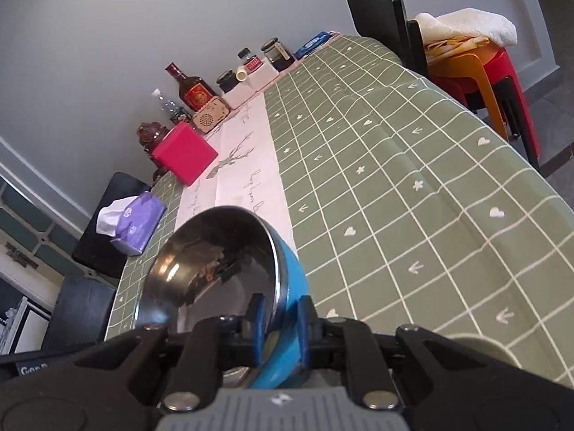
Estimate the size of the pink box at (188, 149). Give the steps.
Physical span ≈ 11.6 cm
Edges: (169, 170), (200, 136)
Span in pixels = √((200 − 169)² + (170 − 136)²) = 46 px
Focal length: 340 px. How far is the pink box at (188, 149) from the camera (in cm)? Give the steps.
Distance = focal length × physical span ÷ span in pixels = 340 × 11.6 ÷ 46 = 85.7 cm
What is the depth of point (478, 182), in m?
0.320
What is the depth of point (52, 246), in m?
1.621
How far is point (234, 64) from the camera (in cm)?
103.8
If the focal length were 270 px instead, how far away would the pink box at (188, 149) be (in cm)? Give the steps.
Distance = focal length × physical span ÷ span in pixels = 270 × 11.6 ÷ 46 = 68.1 cm
